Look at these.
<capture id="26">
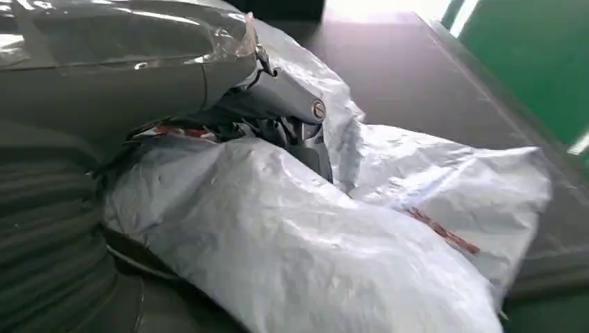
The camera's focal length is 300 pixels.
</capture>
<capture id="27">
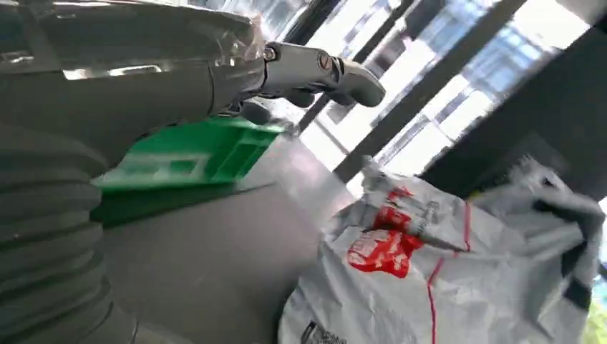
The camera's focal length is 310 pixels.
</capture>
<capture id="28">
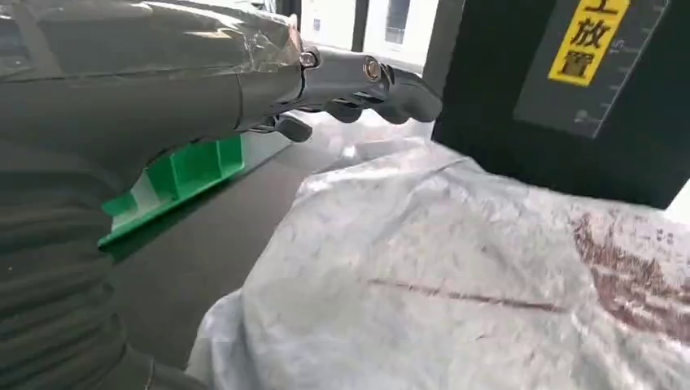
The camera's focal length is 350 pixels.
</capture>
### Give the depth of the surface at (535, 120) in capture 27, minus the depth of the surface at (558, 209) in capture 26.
1.5 inches

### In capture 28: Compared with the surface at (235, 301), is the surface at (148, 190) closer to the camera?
nope

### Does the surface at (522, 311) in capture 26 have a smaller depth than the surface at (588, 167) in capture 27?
yep

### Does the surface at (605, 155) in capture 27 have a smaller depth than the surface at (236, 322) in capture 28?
nope

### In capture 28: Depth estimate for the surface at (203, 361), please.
6.5 inches

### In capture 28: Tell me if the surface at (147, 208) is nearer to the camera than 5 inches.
nope

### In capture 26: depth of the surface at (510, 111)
11.9 inches

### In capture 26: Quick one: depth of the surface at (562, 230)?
8.5 inches

